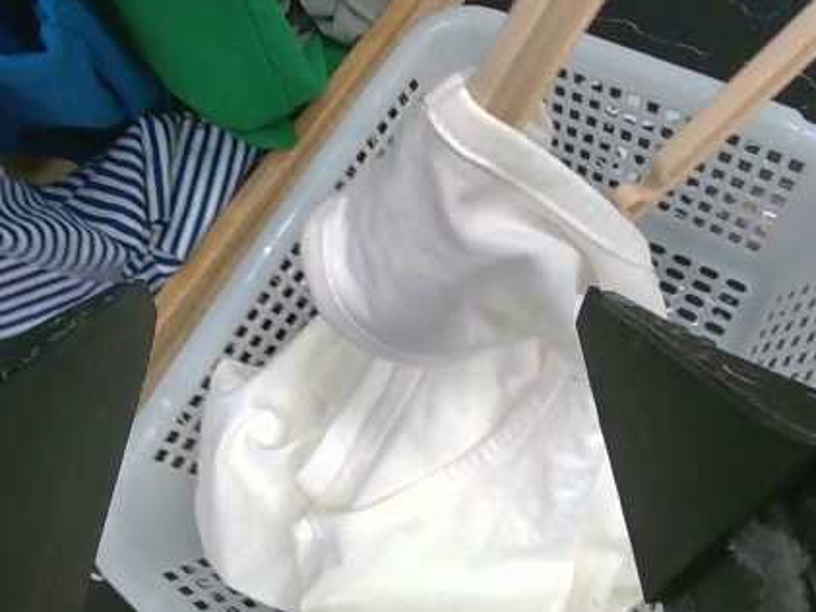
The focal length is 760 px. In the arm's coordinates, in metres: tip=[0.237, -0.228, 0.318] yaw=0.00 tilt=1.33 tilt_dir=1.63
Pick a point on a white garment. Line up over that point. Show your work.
White garment: pixel (417, 502)
Going straight down, the gripper lands at: (487, 455)
Gap right in the image ~ -0.031 m
Gap up in the image ~ -0.018 m
Image right, in the arm's axes = (cos(yaw), sin(yaw)) = (cos(0.00), sin(0.00)) = (1.000, 0.000)
Image up, in the arm's axes = (-sin(yaw), cos(yaw)) = (0.000, 1.000)
Move = gap right * image right + gap up * image up = -0.031 * (1.000, 0.000) + (-0.018) * (0.000, 1.000) = (-0.031, -0.018) m
Goal = tip + move = (0.237, -0.228) + (-0.031, -0.018) = (0.206, -0.246) m
Length of the move = sqrt((-0.031)**2 + (-0.018)**2) = 0.036 m
Lined up before moving (within 0.02 m)? 0.036 >= 0.02, so no
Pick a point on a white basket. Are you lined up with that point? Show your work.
White basket: pixel (784, 244)
Going straight down, the gripper lands at: (487, 455)
Gap right in the image ~ 0.153 m
Gap up in the image ~ 0.109 m
Image right, in the arm's axes = (cos(yaw), sin(yaw)) = (cos(0.00), sin(0.00)) = (1.000, 0.000)
Image up, in the arm's axes = (-sin(yaw), cos(yaw)) = (0.000, 1.000)
Move = gap right * image right + gap up * image up = 0.153 * (1.000, 0.000) + 0.109 * (0.000, 1.000) = (0.153, 0.109) m
Goal = tip + move = (0.237, -0.228) + (0.153, 0.109) = (0.390, -0.119) m
Length of the move = sqrt(0.153**2 + 0.109**2) = 0.188 m
Lined up (within 0.02 m)? 0.188 >= 0.02, so no
